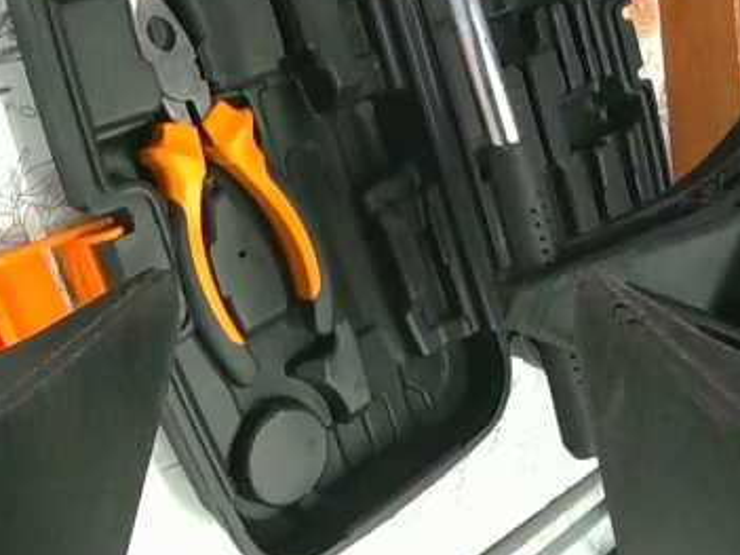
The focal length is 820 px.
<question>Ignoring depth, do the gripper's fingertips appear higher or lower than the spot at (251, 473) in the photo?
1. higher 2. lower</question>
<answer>1</answer>
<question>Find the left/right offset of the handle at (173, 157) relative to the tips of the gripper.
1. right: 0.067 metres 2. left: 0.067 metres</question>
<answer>2</answer>
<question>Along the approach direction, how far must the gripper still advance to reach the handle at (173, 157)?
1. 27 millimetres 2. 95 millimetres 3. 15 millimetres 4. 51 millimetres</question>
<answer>2</answer>
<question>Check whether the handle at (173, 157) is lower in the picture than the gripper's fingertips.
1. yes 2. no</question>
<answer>2</answer>
